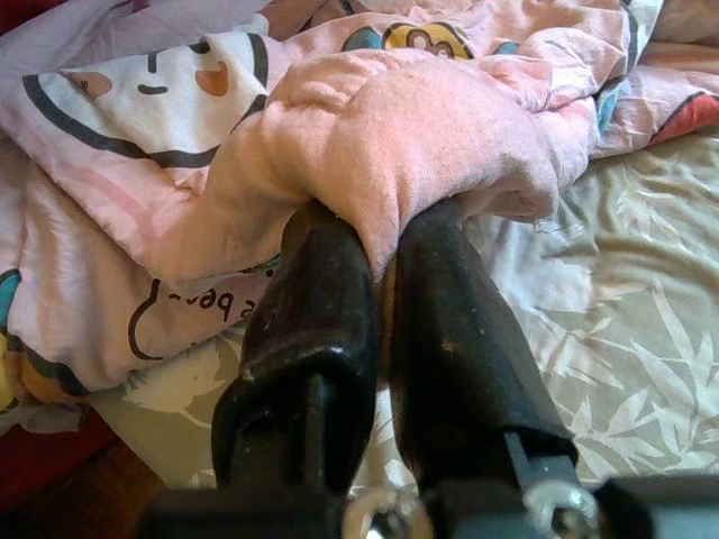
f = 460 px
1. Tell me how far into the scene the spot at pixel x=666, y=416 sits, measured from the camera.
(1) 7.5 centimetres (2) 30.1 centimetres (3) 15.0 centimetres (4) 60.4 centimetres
2
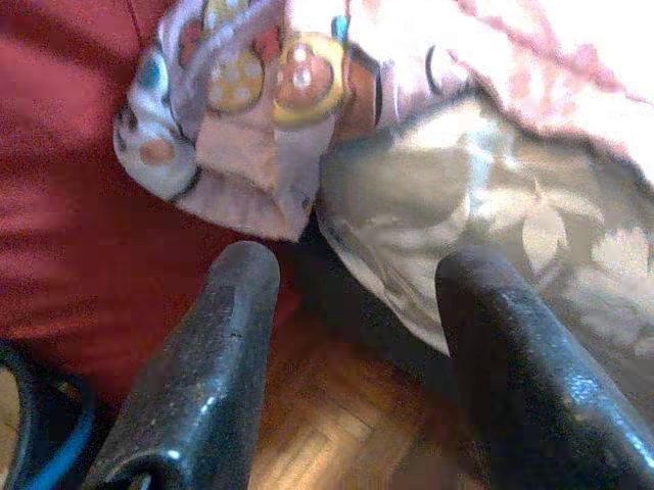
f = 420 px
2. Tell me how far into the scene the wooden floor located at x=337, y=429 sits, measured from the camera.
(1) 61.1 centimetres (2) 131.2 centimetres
1
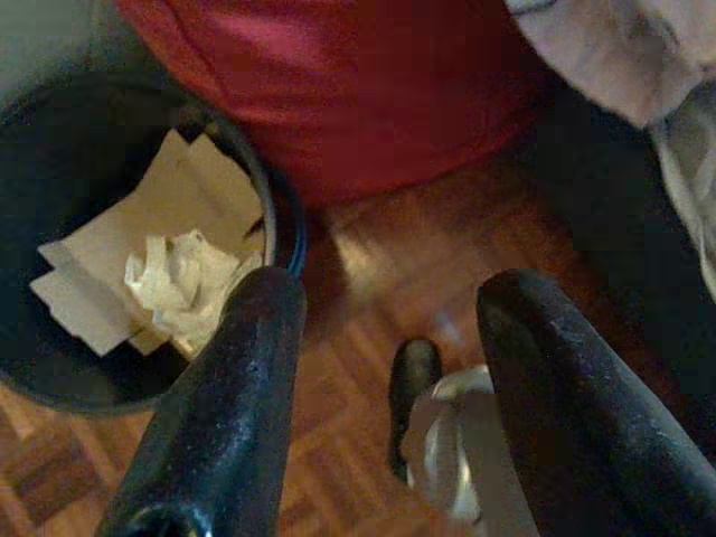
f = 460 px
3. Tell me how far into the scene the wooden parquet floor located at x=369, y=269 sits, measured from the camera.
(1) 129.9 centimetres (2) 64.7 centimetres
2
